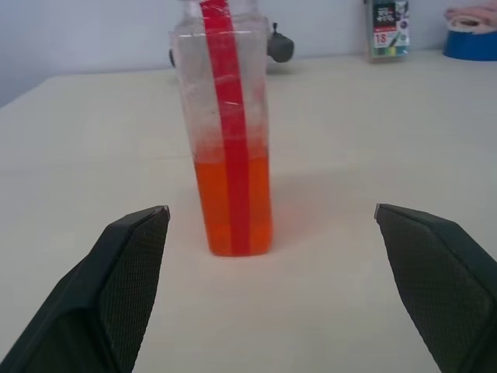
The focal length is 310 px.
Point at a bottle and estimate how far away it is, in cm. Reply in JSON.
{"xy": [220, 38], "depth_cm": 13.2}
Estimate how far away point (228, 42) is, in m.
0.133
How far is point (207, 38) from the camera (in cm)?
13.2
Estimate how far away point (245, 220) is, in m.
0.175
